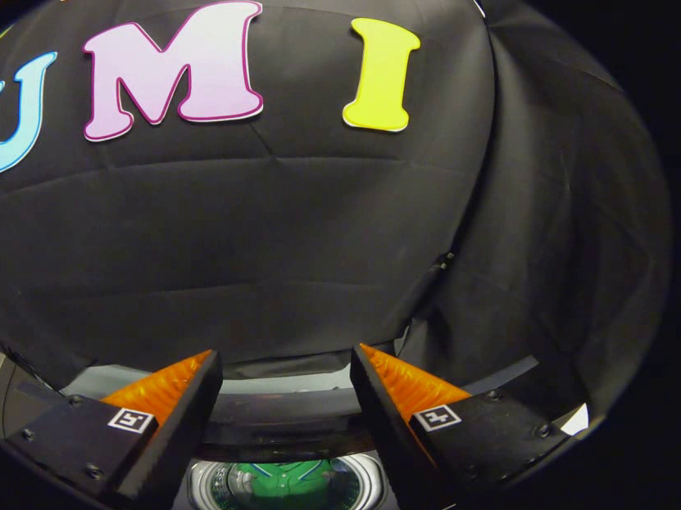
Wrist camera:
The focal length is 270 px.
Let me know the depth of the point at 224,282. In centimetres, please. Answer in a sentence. It's roughly 60 cm from the lens.
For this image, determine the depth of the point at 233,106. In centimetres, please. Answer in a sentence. It's about 38 cm away.
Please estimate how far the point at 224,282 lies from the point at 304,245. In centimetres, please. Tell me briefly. Straight line: 22 cm.
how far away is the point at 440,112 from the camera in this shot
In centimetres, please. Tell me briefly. Roughly 51 cm from the viewpoint.
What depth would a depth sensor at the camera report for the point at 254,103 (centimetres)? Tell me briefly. Estimated at 39 cm.
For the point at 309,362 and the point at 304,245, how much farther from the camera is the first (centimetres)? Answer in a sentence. It's 36 cm farther away.
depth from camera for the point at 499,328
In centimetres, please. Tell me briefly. Looks like 66 cm.
